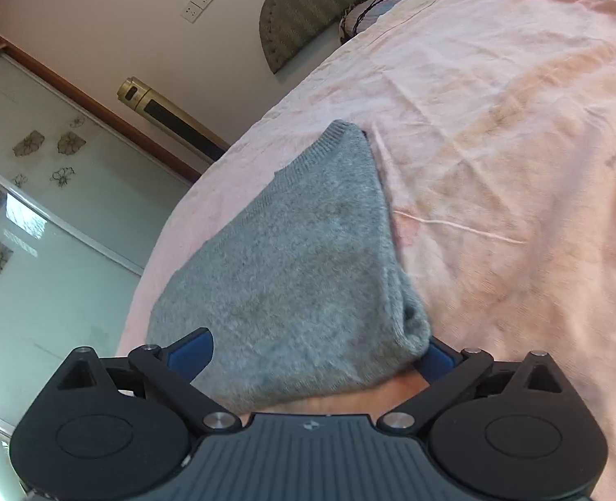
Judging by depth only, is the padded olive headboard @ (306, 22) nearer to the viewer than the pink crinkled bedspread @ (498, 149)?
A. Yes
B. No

B

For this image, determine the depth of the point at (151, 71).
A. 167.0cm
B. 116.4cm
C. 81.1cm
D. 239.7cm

B

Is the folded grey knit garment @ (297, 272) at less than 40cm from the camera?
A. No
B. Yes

B

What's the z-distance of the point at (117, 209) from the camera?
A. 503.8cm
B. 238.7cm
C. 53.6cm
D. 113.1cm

D

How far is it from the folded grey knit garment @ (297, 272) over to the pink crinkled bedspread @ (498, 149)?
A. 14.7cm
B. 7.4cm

A

